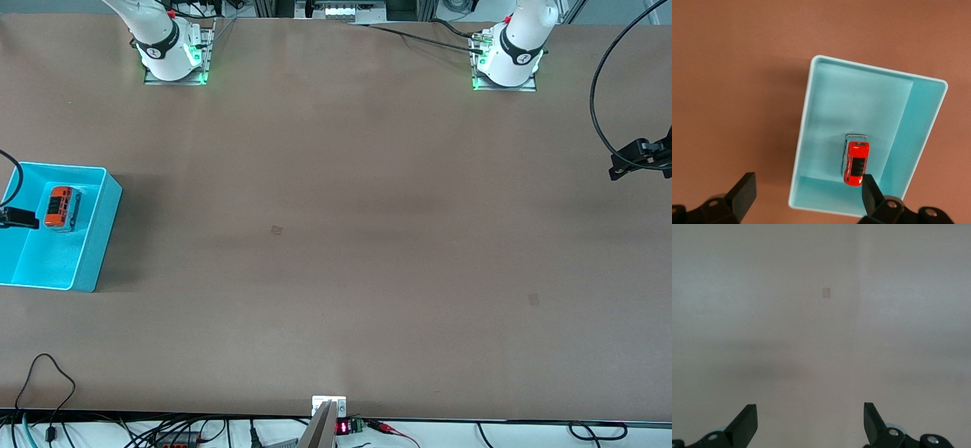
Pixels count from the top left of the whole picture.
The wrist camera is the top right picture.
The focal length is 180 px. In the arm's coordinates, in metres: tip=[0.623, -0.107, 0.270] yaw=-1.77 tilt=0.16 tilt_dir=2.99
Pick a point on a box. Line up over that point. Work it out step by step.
Box: at (917, 132)
Spot straight below the gripper: (815, 107)
Gap right in the picture ≈ 0.207 m
Gap up in the picture ≈ -0.038 m
Picture right, in the arm's axes = (cos(yaw), sin(yaw)) = (cos(-1.77), sin(-1.77)) = (-0.198, -0.980)
Picture up, in the arm's axes = (-sin(yaw), cos(yaw)) = (0.980, -0.198)
Move = gap right · picture right + gap up · picture up = 0.207 · (-0.198, -0.980) + (-0.038) · (0.980, -0.198) = (-0.078, -0.195) m
Target = tip + move = (0.623, -0.107) + (-0.078, -0.195) = (0.545, -0.302) m
Length of the move = √((-0.078)² + (-0.195)²) = 0.210 m
Lined up already (within 0.02 m)? 0.210 ≥ 0.02, so no
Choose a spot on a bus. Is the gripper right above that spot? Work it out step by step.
Bus: at (856, 163)
Spot straight below the gripper: (815, 107)
Gap right in the picture ≈ 0.089 m
Gap up in the picture ≈ -0.118 m
Picture right, in the arm's axes = (cos(yaw), sin(yaw)) = (cos(-1.77), sin(-1.77)) = (-0.198, -0.980)
Picture up, in the arm's axes = (-sin(yaw), cos(yaw)) = (0.980, -0.198)
Move = gap right · picture right + gap up · picture up = 0.089 · (-0.198, -0.980) + (-0.118) · (0.980, -0.198) = (-0.133, -0.064) m
Target = tip + move = (0.623, -0.107) + (-0.133, -0.064) = (0.490, -0.171) m
Length of the move = √((-0.133)² + (-0.064)²) = 0.148 m
Lined up (within 0.02 m)? 0.148 ≥ 0.02, so no
